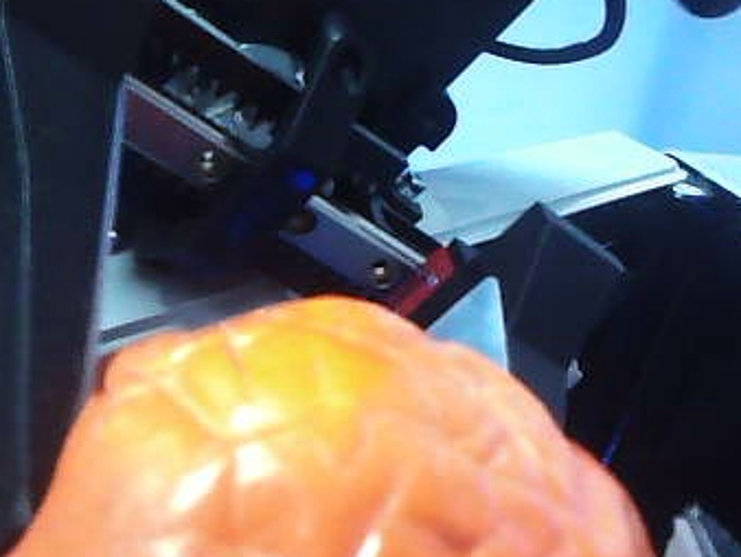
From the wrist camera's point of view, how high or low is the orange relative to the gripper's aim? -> up 1.6cm
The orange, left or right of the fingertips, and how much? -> right 0.3cm
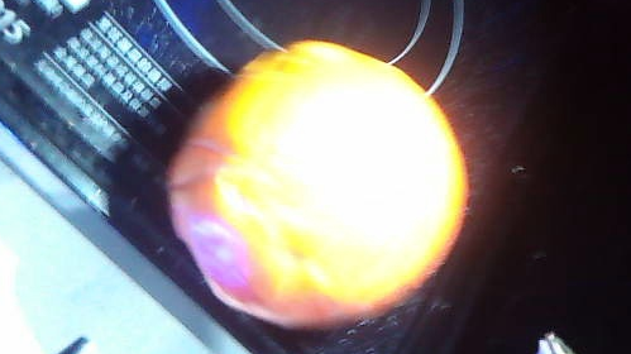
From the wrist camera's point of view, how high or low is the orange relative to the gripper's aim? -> up 0.2cm
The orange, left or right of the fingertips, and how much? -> left 1.6cm
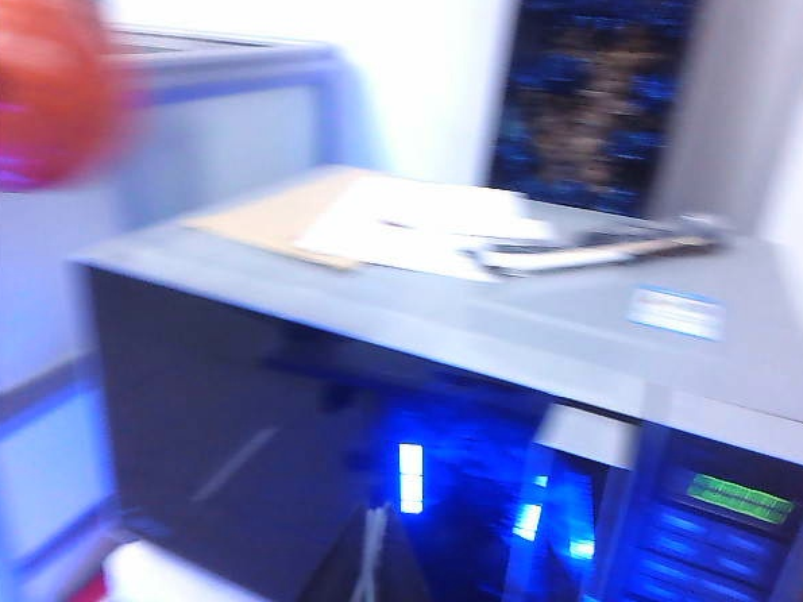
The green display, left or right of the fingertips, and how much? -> right 14.2cm
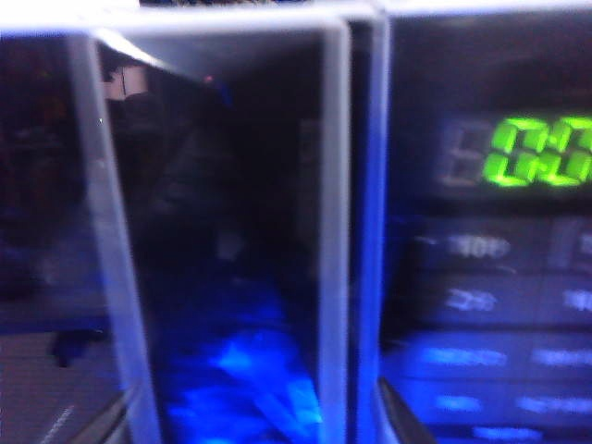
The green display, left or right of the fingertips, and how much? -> right 5.8cm
